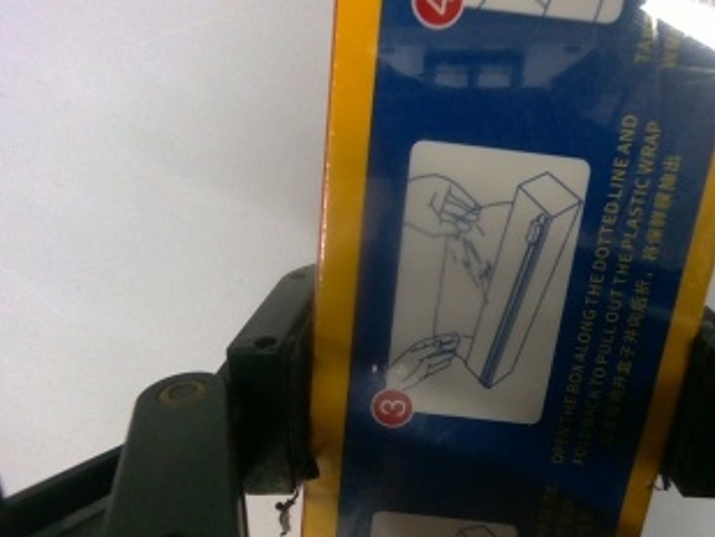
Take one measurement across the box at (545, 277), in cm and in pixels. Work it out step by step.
True span ~ 5.3 cm
Edges: (321, 264), (707, 287)
Apparent span = sqrt((707 - 321)**2 + (287 - 264)**2) = 387 px
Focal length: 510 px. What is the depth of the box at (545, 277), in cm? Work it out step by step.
Distance from the camera = focal length * true span / apparent span = 510 * 5.3 / 387 = 7.0 cm
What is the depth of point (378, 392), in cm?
7.4
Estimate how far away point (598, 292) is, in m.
0.07
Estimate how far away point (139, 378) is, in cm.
13.6
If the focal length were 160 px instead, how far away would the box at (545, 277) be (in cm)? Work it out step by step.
Distance from the camera = focal length * true span / apparent span = 160 * 5.3 / 387 = 2.2 cm
